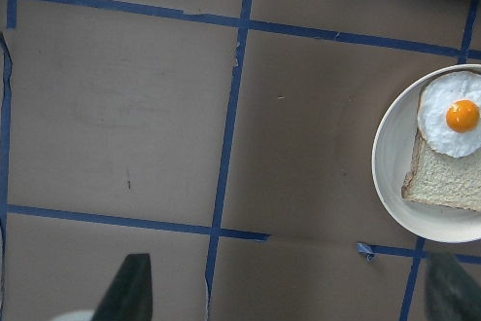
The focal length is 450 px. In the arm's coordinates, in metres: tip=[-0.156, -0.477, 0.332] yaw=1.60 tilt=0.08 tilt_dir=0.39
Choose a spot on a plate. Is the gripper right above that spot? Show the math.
Plate: pixel (431, 222)
Where the gripper would land: (252, 99)
Gap right in the picture ≈ 0.203 m
Gap up in the picture ≈ -0.141 m
Picture right, in the arm's axes = (cos(yaw), sin(yaw)) = (cos(1.60), sin(1.60)) = (-0.029, 1.000)
Picture up, in the arm's axes = (-sin(yaw), cos(yaw)) = (-1.000, -0.029)
Move = gap right * picture right + gap up * picture up = 0.203 * (-0.029, 1.000) + (-0.141) * (-1.000, -0.029) = (0.135, 0.207) m
New position = tip + move = (-0.156, -0.477) + (0.135, 0.207) = (-0.021, -0.270) m
Distance to move = sqrt(0.135^2 + 0.207^2) = 0.247 m
Lined up (within 0.02 m)? 0.247 >= 0.02, so no
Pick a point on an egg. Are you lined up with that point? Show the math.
Egg: pixel (459, 111)
Where the gripper would land: (252, 99)
Gap right in the picture ≈ 0.213 m
Gap up in the picture ≈ -0.008 m
Picture right, in the arm's axes = (cos(yaw), sin(yaw)) = (cos(1.60), sin(1.60)) = (-0.029, 1.000)
Picture up, in the arm's axes = (-sin(yaw), cos(yaw)) = (-1.000, -0.029)
Move = gap right * picture right + gap up * picture up = 0.213 * (-0.029, 1.000) + (-0.008) * (-1.000, -0.029) = (0.002, 0.213) m
New position = tip + move = (-0.156, -0.477) + (0.002, 0.213) = (-0.154, -0.264) m
Distance to move = sqrt(0.002^2 + 0.213^2) = 0.213 m
Lined up (within 0.02 m)? 0.213 >= 0.02, so no
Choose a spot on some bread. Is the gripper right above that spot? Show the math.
Bread: pixel (467, 183)
Where the gripper would land: (252, 99)
Gap right in the picture ≈ 0.236 m
Gap up in the picture ≈ -0.093 m
Picture right, in the arm's axes = (cos(yaw), sin(yaw)) = (cos(1.60), sin(1.60)) = (-0.029, 1.000)
Picture up, in the arm's axes = (-sin(yaw), cos(yaw)) = (-1.000, -0.029)
Move = gap right * picture right + gap up * picture up = 0.236 * (-0.029, 1.000) + (-0.093) * (-1.000, -0.029) = (0.086, 0.239) m
New position = tip + move = (-0.156, -0.477) + (0.086, 0.239) = (-0.070, -0.238) m
Distance to move = sqrt(0.086^2 + 0.239^2) = 0.254 m
Lined up (within 0.02 m)? 0.254 >= 0.02, so no
